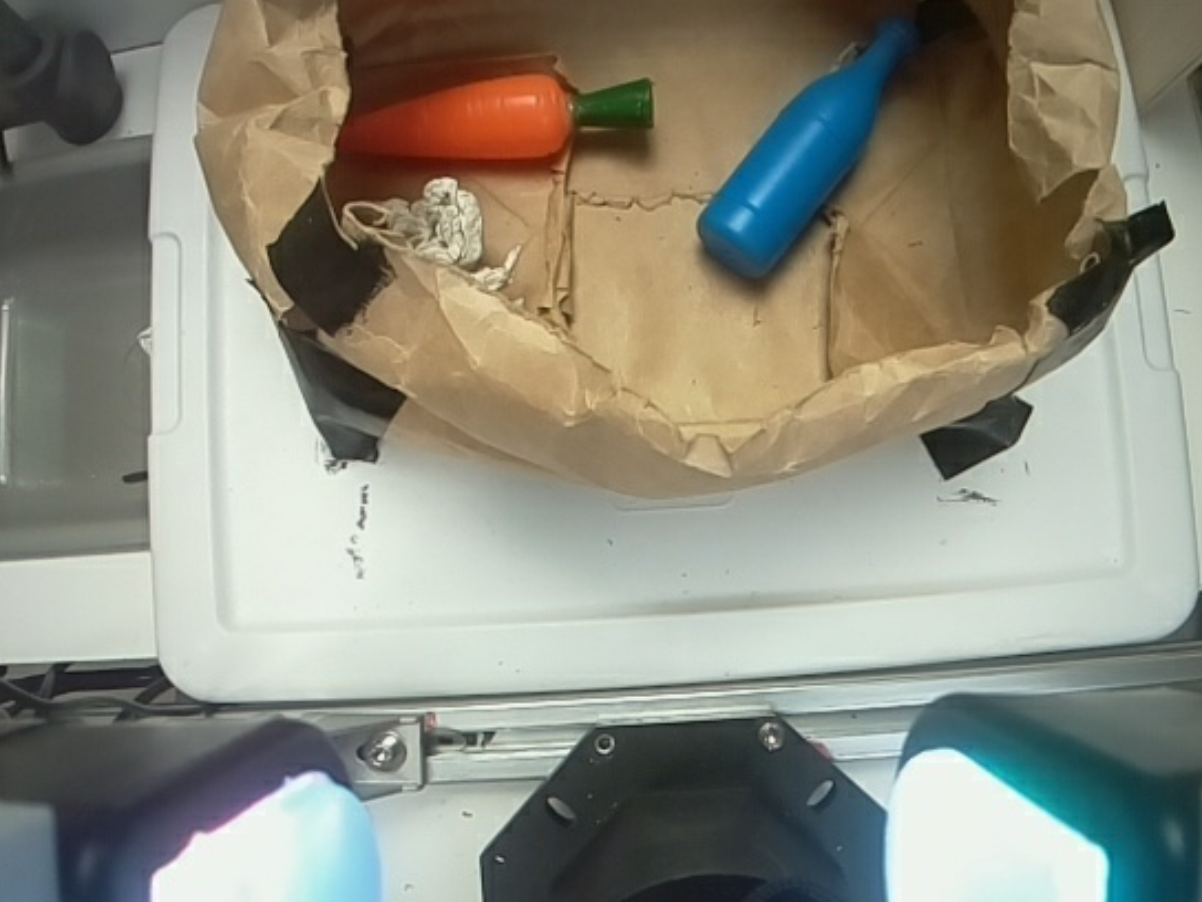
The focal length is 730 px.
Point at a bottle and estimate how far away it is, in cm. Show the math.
Location: (809, 151)
Endpoints: (780, 112), (852, 170)
Span in the image = sqrt((852 - 780)^2 + (170 - 112)^2) = 92 px
Physical span ≈ 3.4 cm
Depth = focal length * physical span / span in the image = 730 * 3.4 / 92 = 27.0 cm
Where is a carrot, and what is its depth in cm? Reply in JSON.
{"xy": [458, 120], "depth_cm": 27.0}
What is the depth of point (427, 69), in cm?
28.5
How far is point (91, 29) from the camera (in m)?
0.293
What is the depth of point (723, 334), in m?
0.286
